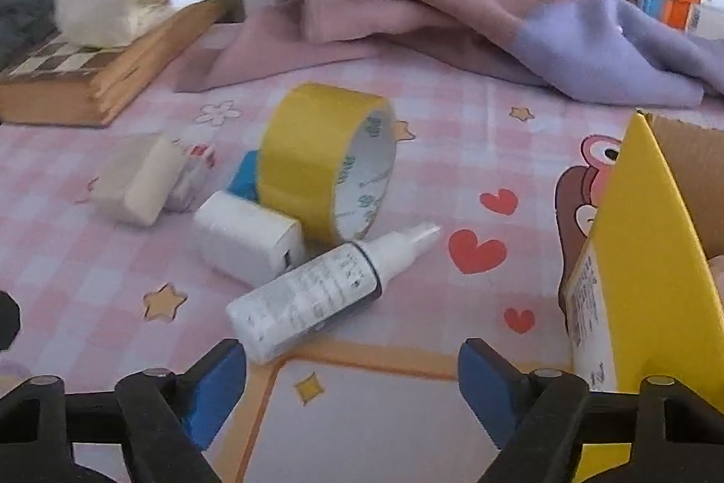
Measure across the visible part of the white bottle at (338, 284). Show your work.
Real size ~ 3.2 cm
Edges: (322, 254), (353, 312)
Apparent size = sqrt((353 - 322)**2 + (312 - 254)**2) = 66 px
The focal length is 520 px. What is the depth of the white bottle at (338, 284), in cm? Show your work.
Distance = focal length * real size / apparent size = 520 * 3.2 / 66 = 25.2 cm
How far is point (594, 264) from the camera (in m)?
0.217
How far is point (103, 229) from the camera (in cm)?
31.4
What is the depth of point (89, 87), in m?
0.371
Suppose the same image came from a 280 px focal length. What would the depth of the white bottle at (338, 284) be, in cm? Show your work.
Distance = focal length * real size / apparent size = 280 * 3.2 / 66 = 13.6 cm
